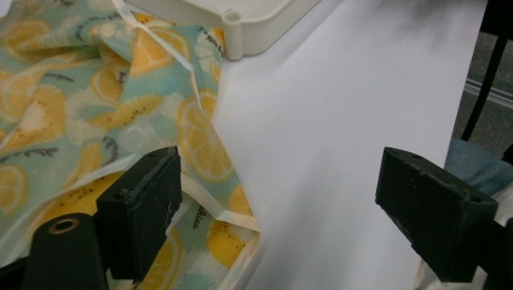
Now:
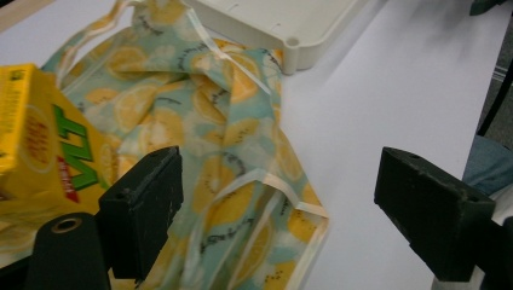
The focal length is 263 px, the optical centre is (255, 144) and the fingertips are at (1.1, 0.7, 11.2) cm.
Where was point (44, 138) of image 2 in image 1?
out of view
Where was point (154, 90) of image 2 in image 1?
[49, 67]
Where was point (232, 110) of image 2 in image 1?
[130, 84]
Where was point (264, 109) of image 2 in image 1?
[174, 84]
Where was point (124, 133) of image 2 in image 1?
[7, 123]
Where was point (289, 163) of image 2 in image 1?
[206, 157]
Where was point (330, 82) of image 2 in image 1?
[284, 70]
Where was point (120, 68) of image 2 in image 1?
[20, 46]
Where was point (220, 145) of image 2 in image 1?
[107, 129]
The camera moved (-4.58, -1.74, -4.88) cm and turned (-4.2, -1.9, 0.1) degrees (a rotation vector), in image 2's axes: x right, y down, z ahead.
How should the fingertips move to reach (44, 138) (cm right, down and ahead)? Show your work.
Same point in image 1: out of view, so can't triangulate
Depth by eye ≈ 13.2 cm
Right of the camera = (x - centre x) · depth / focal length = (44 - 255) · 13.2 / 263 = -10.6 cm
Down from the camera = (y - centre y) · depth / focal length = (138 - 144) · 13.2 / 263 = -0.3 cm
Offset = (right, down, depth) - fingertips = (-10.6, -0.3, 13.2) - (1.1, 0.7, 11.2) = (-11.7, -1.0, 2.0) cm
If I closed now, would that point be between the fingertips? no
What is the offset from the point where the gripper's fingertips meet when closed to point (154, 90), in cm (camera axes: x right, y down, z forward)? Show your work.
Same point in image 1: (49, 67)
Lens distortion: small
Without the rotation = (49, 67) rotated by (4.2, 1.9, -0.1) degrees = (58, 48)
Parallax in x = 58 - 154 = -96 px
Pixels from centre = 58 - 255 = -197 px
Depth = (focal length · move right - pixels from centre · move ahead) / parallax = (263 · (-4.58) - (-197) · (-4.88)) / (-96) = (-1204.54 - 961.36) / (-96) = -2165.9 / (-96) = 22.6 cm
Right of the camera = (x - centre x) · depth / focal length = (154 - 255) · 22.6 / 263 = -8.7 cm
Down from the camera = (y - centre y) · depth / focal length = (90 - 144) · 22.6 / 263 = -4.6 cm
Offset = (right, down, depth) - fingertips = (-8.7, -4.6, 22.6) - (1.1, 0.7, 11.2) = (-9.8, -5.3, 11.4) cm
If I closed now, would that point be between the fingertips? no
